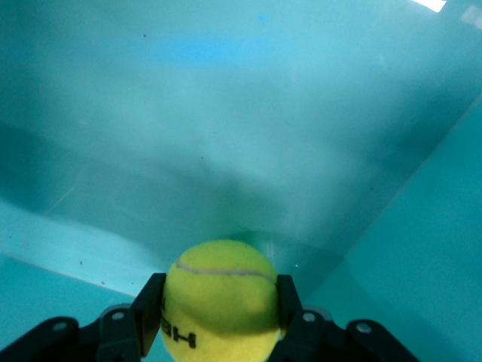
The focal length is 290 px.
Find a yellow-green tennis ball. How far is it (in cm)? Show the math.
Pixel: (220, 302)
Endpoints: (163, 300), (277, 300)
Span in pixels = 277 - 163 = 114 px
Physical span: about 5.3 cm
Distance from the camera = focal length * physical span / span in pixels = 290 * 5.3 / 114 = 13.5 cm
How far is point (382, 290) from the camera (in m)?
0.143
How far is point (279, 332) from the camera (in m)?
0.137
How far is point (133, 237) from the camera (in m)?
0.192
